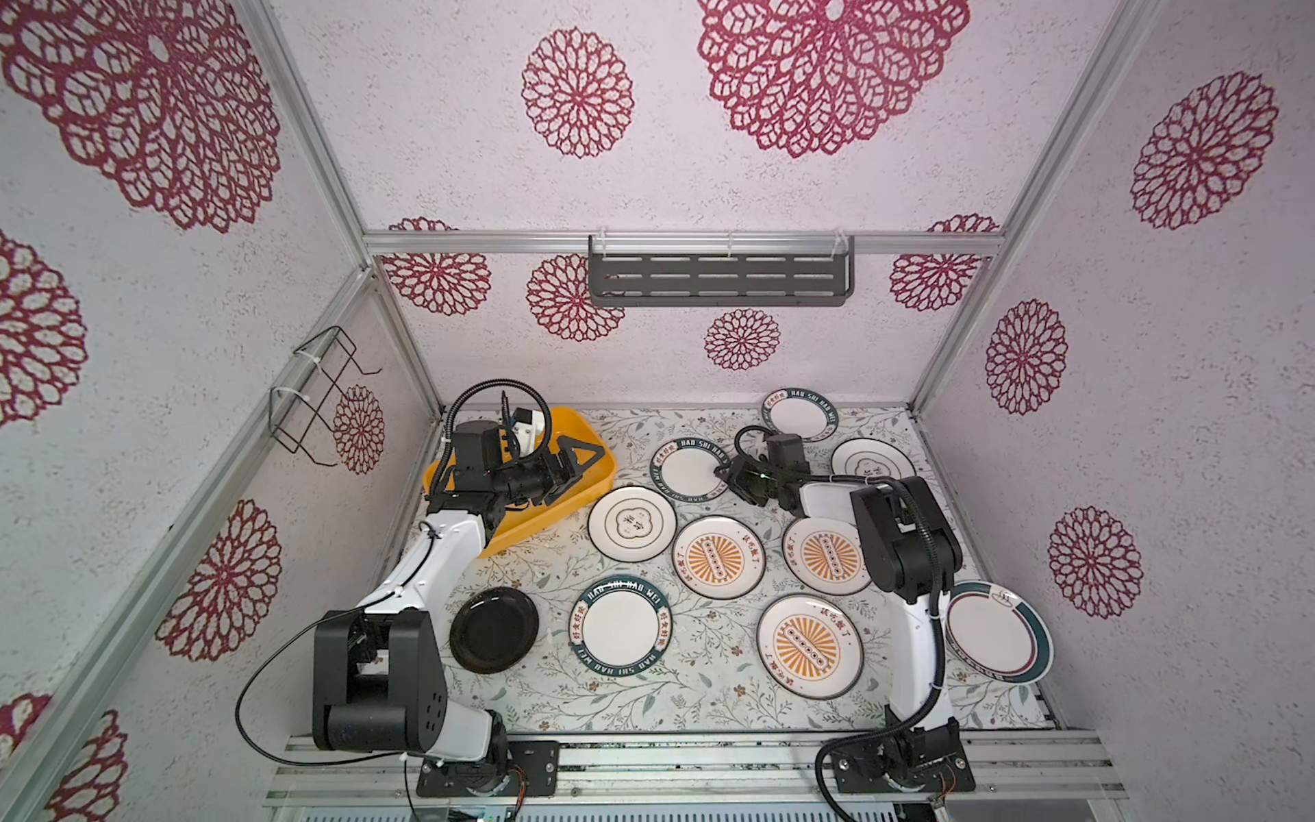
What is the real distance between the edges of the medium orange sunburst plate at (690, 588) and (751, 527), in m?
0.173
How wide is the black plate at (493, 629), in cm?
14.9
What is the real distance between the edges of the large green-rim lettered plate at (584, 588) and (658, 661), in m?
0.180
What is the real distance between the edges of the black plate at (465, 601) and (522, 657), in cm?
15.0
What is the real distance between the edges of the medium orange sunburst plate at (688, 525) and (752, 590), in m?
0.175
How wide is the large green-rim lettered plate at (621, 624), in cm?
17.5
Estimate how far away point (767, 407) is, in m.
1.236
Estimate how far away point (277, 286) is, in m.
0.761
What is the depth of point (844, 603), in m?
0.927
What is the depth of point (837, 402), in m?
1.288
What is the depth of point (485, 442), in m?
0.679
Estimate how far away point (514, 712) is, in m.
0.809
